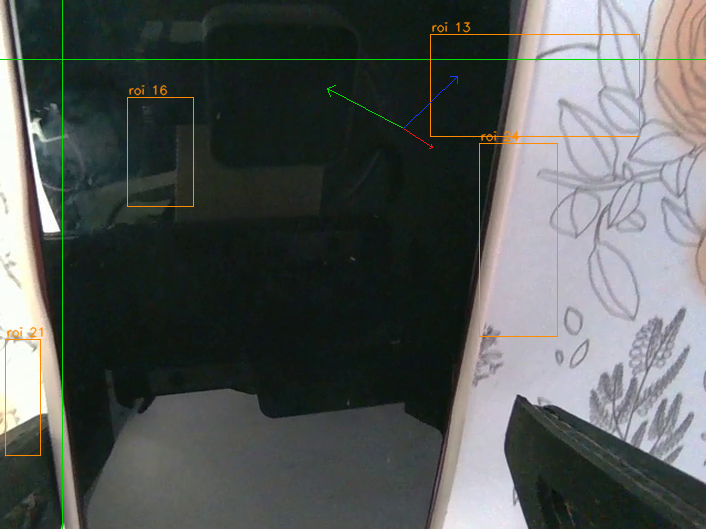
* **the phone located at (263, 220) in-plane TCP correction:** Left by 1 centimeter; up by 4 centimeters
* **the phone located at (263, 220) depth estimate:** 8 centimeters
